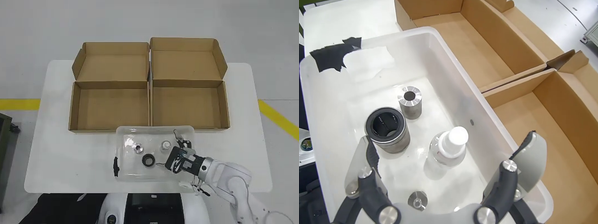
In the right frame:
Prompt: How long is the smaller steel bushing at <410, 103> at its longest point? I need it in inches. No need to be exact.
Response: about 2 inches

Prompt: Let me know the depth of the smaller steel bushing at <410, 103>. I need it in inches. No need to be exact.
Response: about 8 inches

